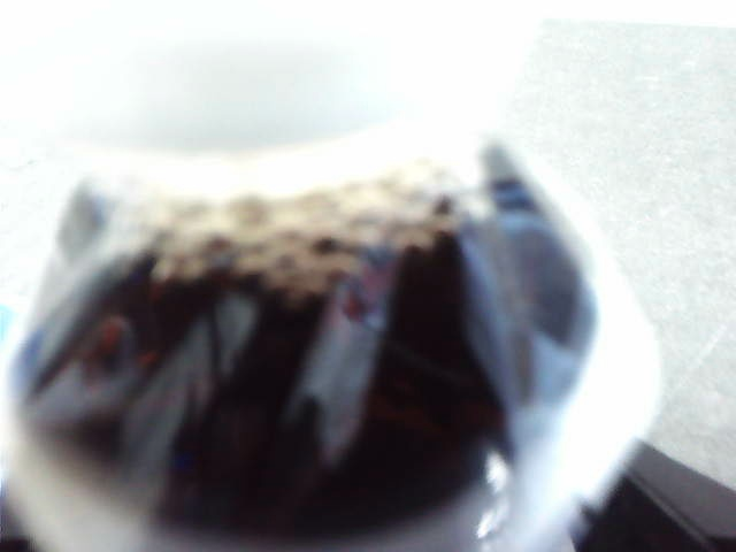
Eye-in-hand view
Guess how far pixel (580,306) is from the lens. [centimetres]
~26.0 centimetres
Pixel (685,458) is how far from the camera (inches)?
~8.1 inches
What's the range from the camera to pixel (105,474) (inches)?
~3.2 inches
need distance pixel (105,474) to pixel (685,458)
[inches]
~8.3 inches
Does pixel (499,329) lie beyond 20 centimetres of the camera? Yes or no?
Yes
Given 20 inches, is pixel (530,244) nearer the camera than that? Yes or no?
Yes
